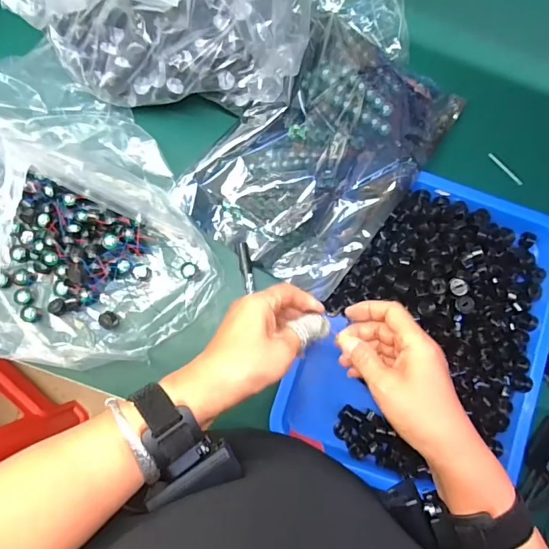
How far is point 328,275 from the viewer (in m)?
0.493

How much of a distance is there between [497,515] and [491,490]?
16 millimetres

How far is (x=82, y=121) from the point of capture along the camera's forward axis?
1.873 ft

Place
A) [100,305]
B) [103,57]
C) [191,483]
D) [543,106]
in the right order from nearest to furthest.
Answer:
[191,483]
[103,57]
[100,305]
[543,106]

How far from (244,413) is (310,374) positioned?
9.5 centimetres

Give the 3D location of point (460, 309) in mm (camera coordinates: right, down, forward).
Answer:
(214, 40, 499)

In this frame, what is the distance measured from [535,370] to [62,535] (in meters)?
0.526

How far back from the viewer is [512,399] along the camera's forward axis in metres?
0.533

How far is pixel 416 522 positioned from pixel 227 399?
176mm

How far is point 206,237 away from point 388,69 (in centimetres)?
31.3

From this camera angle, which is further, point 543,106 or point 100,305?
point 543,106

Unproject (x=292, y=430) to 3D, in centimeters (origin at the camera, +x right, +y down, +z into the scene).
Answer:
(2.2, 19.1, 52.8)

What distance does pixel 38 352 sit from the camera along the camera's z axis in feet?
1.675

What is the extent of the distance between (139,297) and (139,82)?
0.856 ft

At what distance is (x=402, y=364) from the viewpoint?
0.341 meters

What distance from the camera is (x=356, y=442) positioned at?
519mm

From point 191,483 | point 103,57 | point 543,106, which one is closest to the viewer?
point 191,483

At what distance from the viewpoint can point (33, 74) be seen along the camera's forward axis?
54.4 centimetres

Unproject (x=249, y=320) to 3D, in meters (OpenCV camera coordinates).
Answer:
(-0.019, 0.035, 0.328)

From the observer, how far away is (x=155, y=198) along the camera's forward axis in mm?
535

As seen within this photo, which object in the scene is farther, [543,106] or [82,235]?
[543,106]

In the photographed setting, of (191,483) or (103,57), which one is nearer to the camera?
(191,483)

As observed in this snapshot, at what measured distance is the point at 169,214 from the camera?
0.537 meters
